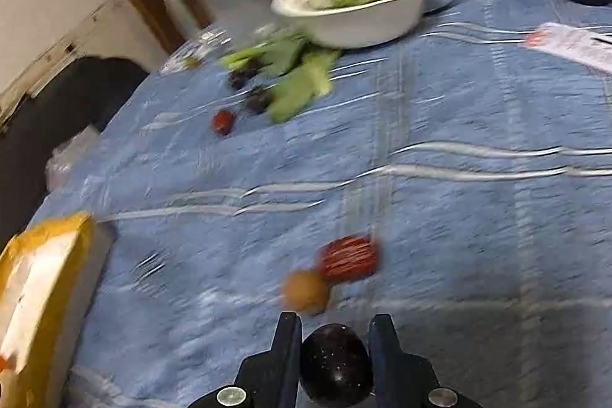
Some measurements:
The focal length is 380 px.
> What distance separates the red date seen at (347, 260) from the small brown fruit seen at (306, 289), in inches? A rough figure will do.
approx. 1 inch
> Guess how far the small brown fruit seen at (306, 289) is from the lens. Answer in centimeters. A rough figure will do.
approx. 16 centimeters
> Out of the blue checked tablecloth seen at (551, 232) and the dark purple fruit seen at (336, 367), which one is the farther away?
the blue checked tablecloth
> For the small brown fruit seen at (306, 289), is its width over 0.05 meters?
no
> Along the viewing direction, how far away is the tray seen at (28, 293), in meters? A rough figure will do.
approx. 0.31 meters
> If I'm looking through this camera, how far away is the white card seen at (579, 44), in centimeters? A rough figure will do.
approx. 21 centimeters
